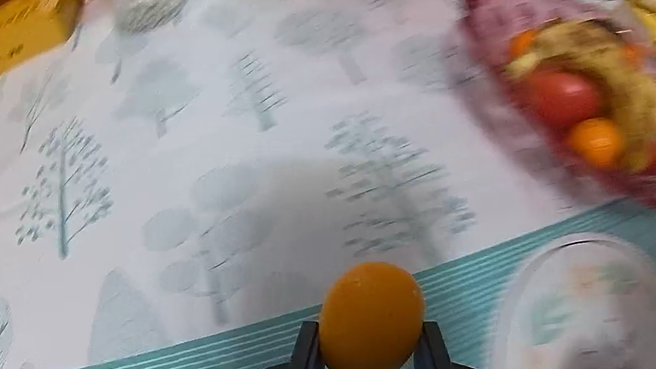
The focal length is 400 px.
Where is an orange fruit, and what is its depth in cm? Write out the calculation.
Location: (370, 320)
Edges: (323, 303), (416, 342)
Size in the image = sqrt((416 - 323)^2 + (342 - 303)^2) = 101 px
Physical size: about 2.8 cm
Depth = focal length * physical size / size in the image = 400 * 2.8 / 101 = 11.1 cm
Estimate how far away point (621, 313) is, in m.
0.235
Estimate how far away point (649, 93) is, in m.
0.270
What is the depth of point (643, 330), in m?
0.230
